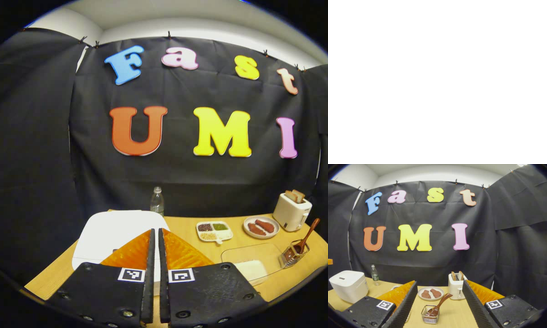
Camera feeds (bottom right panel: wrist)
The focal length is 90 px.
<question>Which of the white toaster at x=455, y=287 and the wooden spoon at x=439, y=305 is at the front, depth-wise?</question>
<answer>the wooden spoon</answer>
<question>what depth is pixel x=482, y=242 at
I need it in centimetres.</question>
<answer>89.9 cm</answer>
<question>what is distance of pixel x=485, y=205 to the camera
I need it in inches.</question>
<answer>36.0 in</answer>
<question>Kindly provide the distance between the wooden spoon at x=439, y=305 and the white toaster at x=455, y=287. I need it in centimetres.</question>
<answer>23.5 cm</answer>
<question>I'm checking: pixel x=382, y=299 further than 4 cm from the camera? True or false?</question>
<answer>true</answer>
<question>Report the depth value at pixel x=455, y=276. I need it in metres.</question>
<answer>0.674 m</answer>
